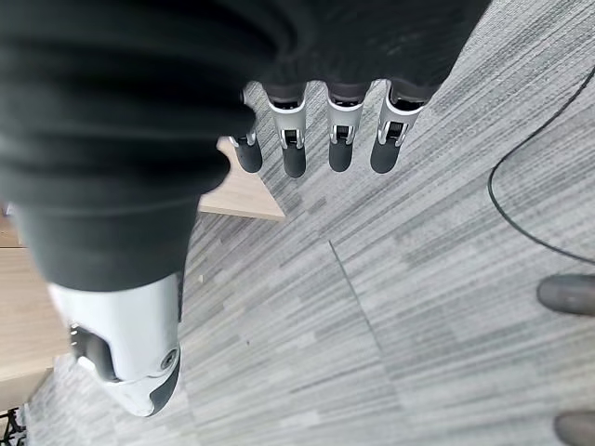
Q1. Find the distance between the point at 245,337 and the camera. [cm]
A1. approx. 99.5 cm

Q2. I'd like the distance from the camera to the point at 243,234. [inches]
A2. approx. 39.6 in

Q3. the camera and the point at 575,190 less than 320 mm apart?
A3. no

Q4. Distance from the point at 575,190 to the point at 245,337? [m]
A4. approx. 0.892 m

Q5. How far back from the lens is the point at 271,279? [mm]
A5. approx. 915 mm

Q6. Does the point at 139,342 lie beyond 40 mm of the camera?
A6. yes

